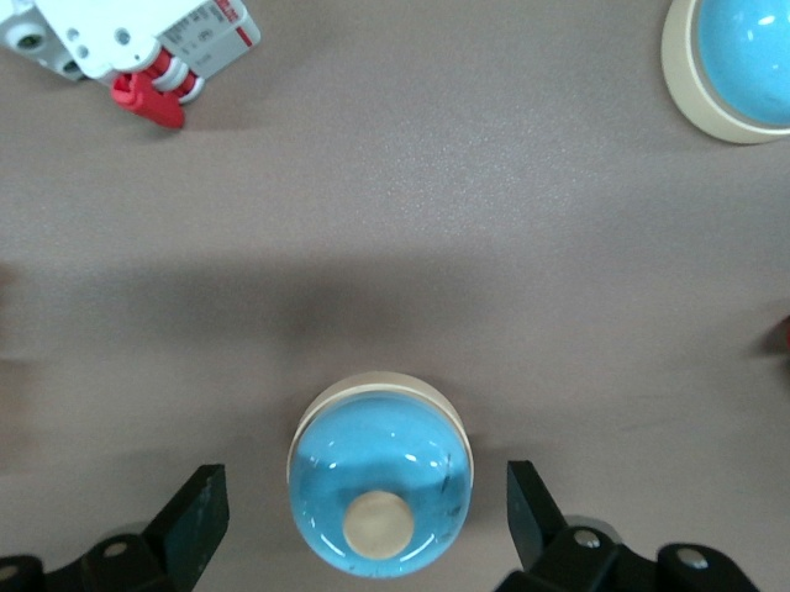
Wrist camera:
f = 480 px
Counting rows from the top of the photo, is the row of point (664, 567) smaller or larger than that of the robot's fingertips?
Larger
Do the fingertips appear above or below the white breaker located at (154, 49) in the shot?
Below
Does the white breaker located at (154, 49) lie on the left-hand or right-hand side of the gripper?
Left
